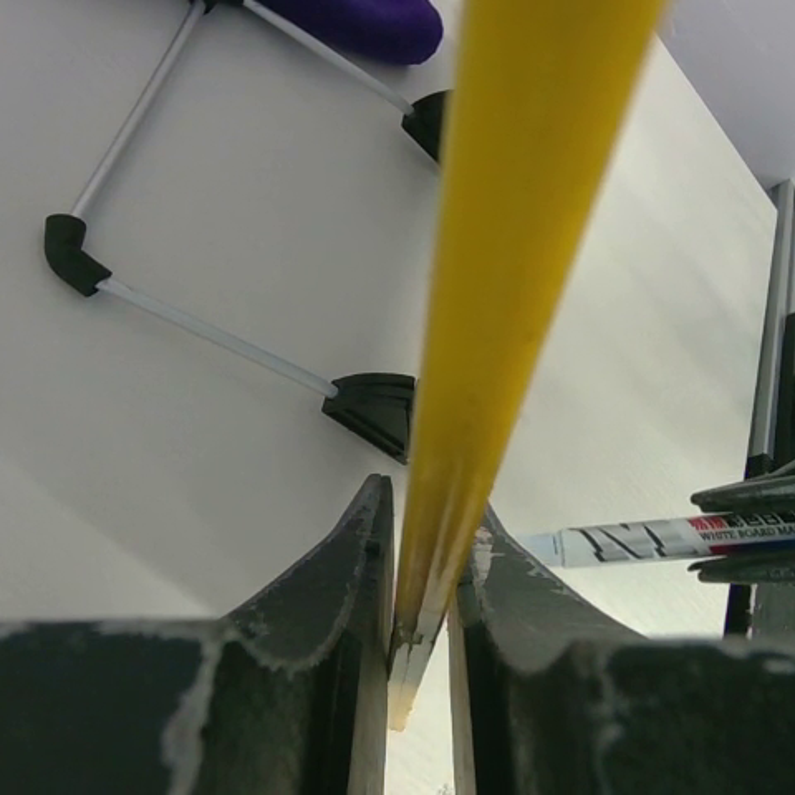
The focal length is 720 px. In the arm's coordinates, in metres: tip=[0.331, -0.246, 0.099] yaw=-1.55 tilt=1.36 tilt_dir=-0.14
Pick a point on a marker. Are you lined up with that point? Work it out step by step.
Marker: at (717, 534)
Where the gripper would land if lowered straight down: (234, 566)
Error right in the picture ≈ 0.070 m
Error up in the picture ≈ -0.005 m (measured parallel to the ground, though from here the point appears above the landing spot)
Picture right, in the arm's axes = (cos(yaw), sin(yaw)) = (cos(-1.55), sin(-1.55)) = (0.021, -1.000)
Picture up, in the arm's axes = (-sin(yaw), cos(yaw)) = (1.000, 0.021)
Move = error right * picture right + error up * picture up = 0.070 * (0.021, -1.000) + (-0.005) * (1.000, 0.021) = (-0.004, -0.070) m
Goal = tip + move = (0.331, -0.246) + (-0.004, -0.070) = (0.327, -0.316) m
Distance to move = sqrt((-0.004)^2 + (-0.070)^2) = 0.070 m
Lined up (within 0.02 m)? 0.070 >= 0.02, so no
